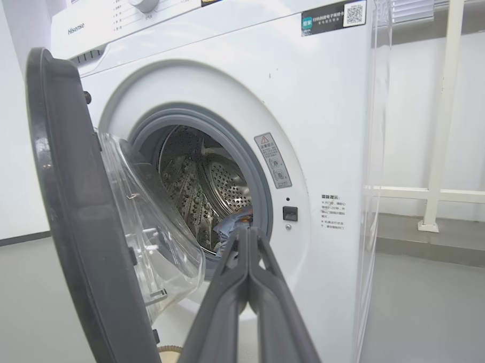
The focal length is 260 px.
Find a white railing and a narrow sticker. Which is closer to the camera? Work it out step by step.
White railing: pixel (466, 196), depth ≈ 89.8 cm
Narrow sticker: pixel (264, 140), depth ≈ 34.7 cm
Compare the depths: 34.7 < 89.8
Closer to the camera: narrow sticker
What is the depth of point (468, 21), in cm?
80.6
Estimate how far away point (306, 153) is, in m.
0.309
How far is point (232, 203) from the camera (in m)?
0.660
